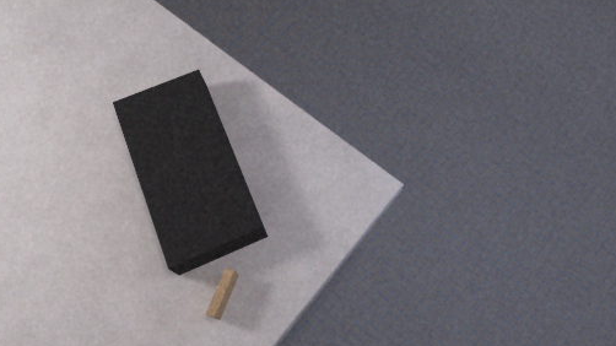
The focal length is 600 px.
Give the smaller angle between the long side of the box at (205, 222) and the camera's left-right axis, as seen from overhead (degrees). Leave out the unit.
67
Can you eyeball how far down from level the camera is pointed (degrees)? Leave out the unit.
70
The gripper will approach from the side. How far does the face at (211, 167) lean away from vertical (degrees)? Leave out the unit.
90
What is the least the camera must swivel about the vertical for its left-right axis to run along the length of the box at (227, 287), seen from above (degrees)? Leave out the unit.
69
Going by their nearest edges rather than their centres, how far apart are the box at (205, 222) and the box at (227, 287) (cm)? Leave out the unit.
2.4
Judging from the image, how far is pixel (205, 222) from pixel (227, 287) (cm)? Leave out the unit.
8.8
